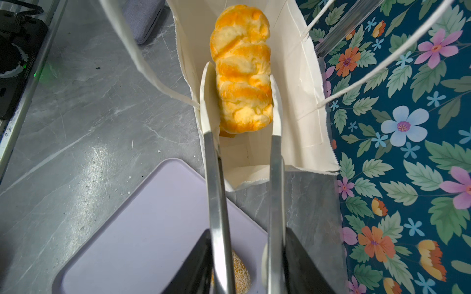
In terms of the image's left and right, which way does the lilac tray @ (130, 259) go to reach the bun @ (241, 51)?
Right.
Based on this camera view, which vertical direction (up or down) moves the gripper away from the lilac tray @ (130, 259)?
Up.
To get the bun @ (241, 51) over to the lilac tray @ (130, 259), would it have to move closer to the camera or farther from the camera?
Farther.
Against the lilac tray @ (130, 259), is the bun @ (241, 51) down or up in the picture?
Up.
